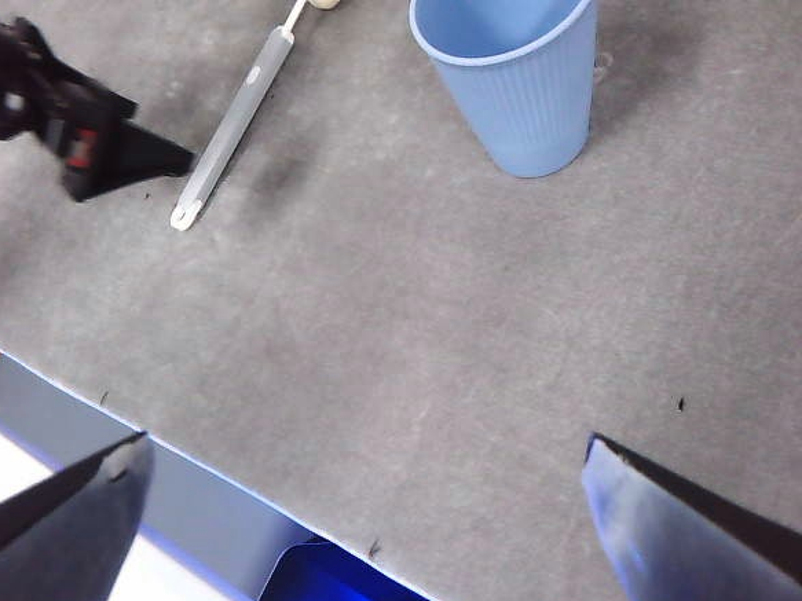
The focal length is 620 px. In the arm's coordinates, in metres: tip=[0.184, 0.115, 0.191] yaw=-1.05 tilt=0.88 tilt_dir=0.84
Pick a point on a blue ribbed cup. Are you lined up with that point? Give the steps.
Blue ribbed cup: pixel (513, 61)
Spot straight below the gripper: (506, 547)
Gap right in the picture ≈ 0.035 m
Gap up in the picture ≈ 0.178 m
Picture right, in the arm's axes = (cos(yaw), sin(yaw)) = (cos(-1.05), sin(-1.05)) = (0.498, -0.867)
Picture up, in the arm's axes = (-sin(yaw), cos(yaw)) = (0.867, 0.498)
Move = gap right * picture right + gap up * picture up = 0.035 * (0.498, -0.867) + 0.178 * (0.867, 0.498) = (0.172, 0.058) m
Goal = tip + move = (0.184, 0.115) + (0.172, 0.058) = (0.356, 0.173) m
Distance to move = sqrt(0.172^2 + 0.058^2) = 0.182 m
Lined up (within 0.02 m)? 0.182 >= 0.02, so no
